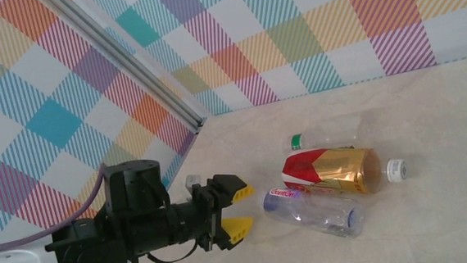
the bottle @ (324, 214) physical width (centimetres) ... 5.0
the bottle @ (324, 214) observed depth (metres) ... 0.446
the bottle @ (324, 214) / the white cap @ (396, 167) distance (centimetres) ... 11.2
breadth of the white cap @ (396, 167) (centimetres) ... 2.7
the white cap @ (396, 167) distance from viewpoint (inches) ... 16.3
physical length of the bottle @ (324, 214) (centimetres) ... 15.6
